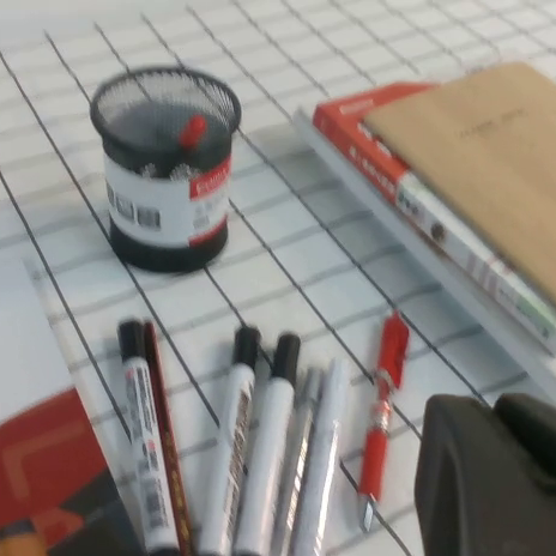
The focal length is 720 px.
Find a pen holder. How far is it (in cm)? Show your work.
Pixel: (165, 122)
Edges: (165, 67), (165, 271)
Apparent size = 271 - 67 = 204 px
Real size ≈ 13.0 cm
Depth = focal length × real size / apparent size = 720 × 13.0 / 204 = 45.9 cm
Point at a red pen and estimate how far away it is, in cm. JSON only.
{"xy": [394, 340], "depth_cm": 43.8}
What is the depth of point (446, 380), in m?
0.425
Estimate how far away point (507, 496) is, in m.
0.081
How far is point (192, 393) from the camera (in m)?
0.416
